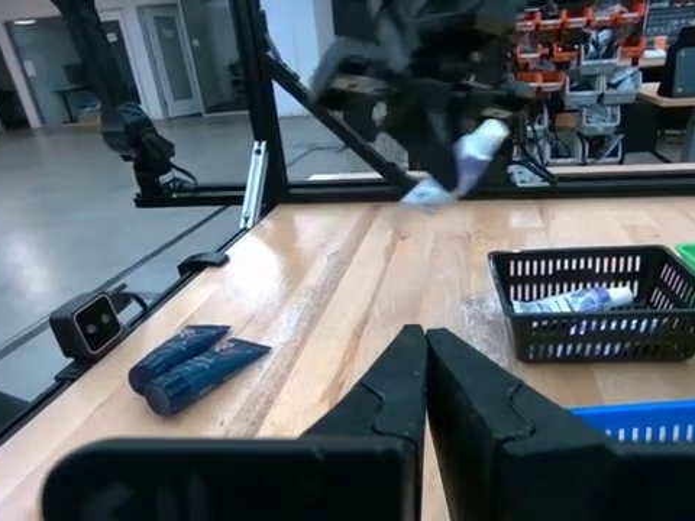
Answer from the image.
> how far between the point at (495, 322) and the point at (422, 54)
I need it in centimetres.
23.7 cm.
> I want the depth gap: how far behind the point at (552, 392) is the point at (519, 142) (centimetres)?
38.0 cm.
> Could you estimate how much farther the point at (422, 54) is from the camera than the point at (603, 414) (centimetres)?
10.2 cm.
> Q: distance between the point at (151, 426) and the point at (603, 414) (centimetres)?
30.1 cm.
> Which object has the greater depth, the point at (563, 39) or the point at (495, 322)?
The point at (563, 39).
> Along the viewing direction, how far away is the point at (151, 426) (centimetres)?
34.9 cm.
